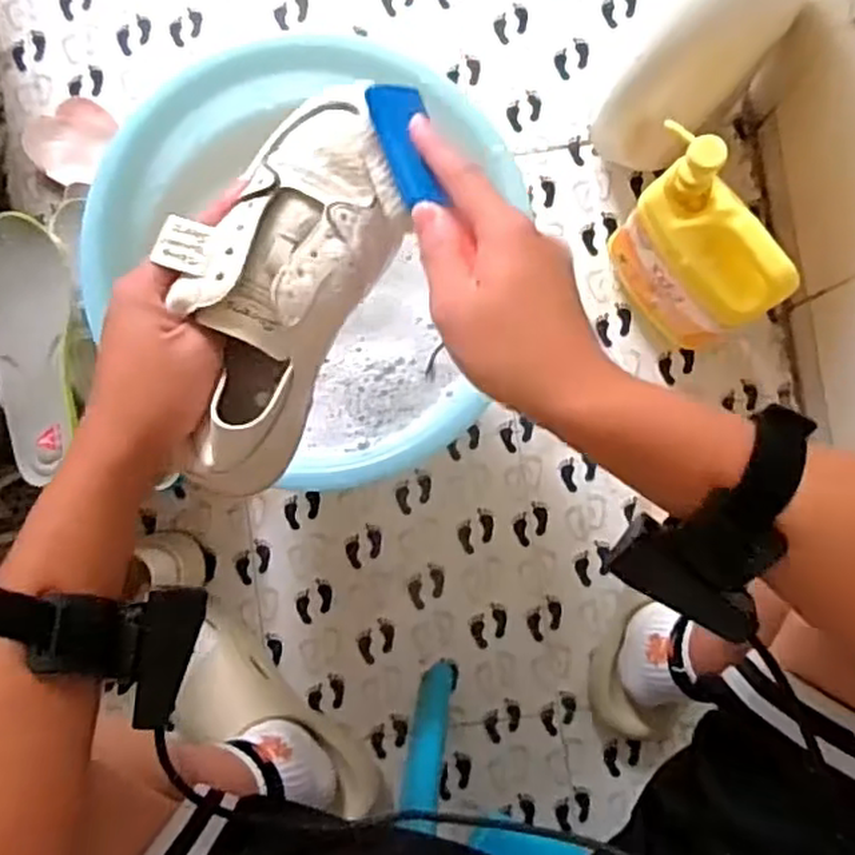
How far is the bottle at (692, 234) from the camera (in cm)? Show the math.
Edges: (665, 121), (770, 309)
Real size ≈ 20.3 cm
Size in pixels = sqrt((770 - 665)^2 + (309 - 121)^2) = 215 px
Focal length ≈ 770 px
Distance from the camera = focal length * real size / size in pixels = 770 * 20.3 / 215 = 72.7 cm
